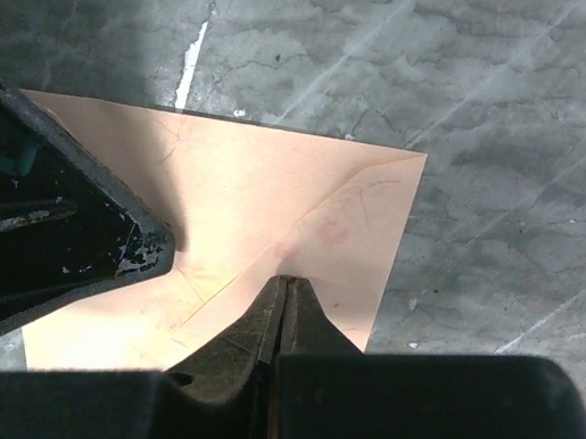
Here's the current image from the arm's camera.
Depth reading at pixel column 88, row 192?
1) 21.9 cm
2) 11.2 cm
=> 2
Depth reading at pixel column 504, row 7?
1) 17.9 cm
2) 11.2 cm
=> 2
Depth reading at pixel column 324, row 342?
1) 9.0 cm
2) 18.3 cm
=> 1
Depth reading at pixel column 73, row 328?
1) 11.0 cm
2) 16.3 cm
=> 2
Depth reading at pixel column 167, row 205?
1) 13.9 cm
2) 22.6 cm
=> 1
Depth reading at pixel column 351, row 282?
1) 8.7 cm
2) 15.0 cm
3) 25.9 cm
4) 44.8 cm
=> 2
